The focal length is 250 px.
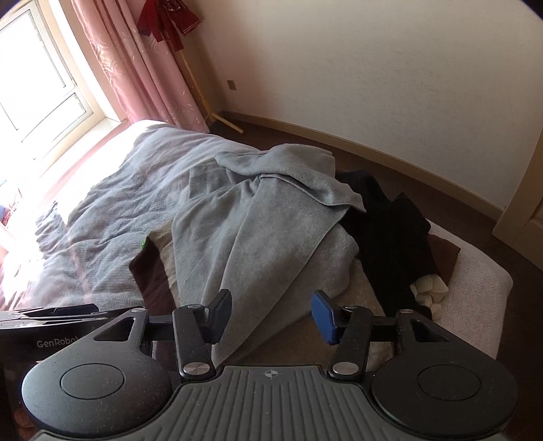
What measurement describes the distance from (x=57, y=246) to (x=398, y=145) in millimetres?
1564

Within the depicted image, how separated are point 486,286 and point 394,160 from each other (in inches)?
42.51

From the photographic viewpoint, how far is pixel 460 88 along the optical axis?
0.664 metres

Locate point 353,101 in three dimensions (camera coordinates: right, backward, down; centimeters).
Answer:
(43.0, -113.2, -69.2)

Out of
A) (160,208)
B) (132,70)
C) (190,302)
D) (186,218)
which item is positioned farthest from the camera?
(132,70)

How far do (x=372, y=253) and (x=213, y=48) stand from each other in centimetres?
188.5

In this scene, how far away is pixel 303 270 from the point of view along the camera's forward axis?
263 millimetres

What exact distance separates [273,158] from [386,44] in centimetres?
92.6

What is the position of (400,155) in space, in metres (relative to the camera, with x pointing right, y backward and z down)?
(0.681, -1.163, -0.424)

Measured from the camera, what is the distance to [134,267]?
44.3cm

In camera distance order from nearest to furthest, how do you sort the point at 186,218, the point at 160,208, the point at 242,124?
the point at 186,218 < the point at 160,208 < the point at 242,124

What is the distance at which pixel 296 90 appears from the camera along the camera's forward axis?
52.79 inches

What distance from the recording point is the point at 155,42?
3.904 feet

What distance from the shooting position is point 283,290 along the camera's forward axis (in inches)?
10.30

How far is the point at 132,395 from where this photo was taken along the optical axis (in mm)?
43

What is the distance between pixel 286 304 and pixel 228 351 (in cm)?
8.0

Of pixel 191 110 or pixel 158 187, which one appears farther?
pixel 191 110

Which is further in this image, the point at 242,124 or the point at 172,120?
the point at 242,124

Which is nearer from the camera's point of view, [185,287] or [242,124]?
[185,287]

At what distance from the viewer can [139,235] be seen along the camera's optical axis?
537 millimetres

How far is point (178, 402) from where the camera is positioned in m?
0.044

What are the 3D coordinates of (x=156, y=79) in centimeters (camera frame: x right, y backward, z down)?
(-77.1, -135.6, -106.2)

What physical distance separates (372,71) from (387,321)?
4.009ft
